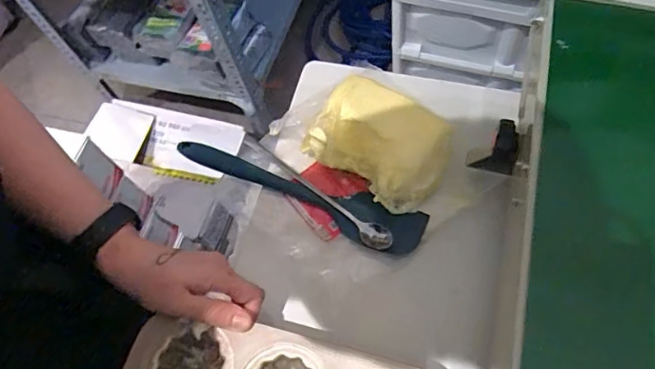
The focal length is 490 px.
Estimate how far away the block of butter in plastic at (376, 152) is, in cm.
48.9
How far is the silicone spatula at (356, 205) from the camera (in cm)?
50.0
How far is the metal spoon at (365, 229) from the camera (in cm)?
49.4
